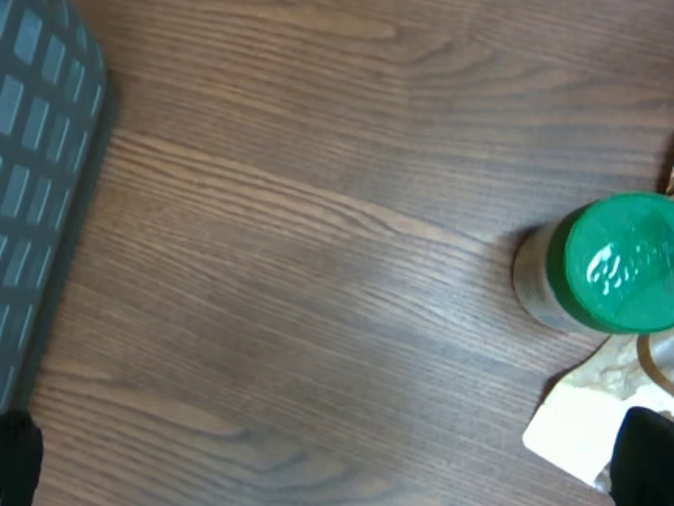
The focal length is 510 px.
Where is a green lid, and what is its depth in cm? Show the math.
Location: (631, 259)
Edge pixels: (631, 193), (631, 332)
Size in the image = 332 − 193 = 139 px
True size ≈ 6.3 cm
Depth = focal length × true size ÷ size in the image = 510 × 6.3 ÷ 139 = 23.1 cm
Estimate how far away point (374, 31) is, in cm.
34.3
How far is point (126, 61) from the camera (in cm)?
35.9
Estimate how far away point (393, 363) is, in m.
0.32
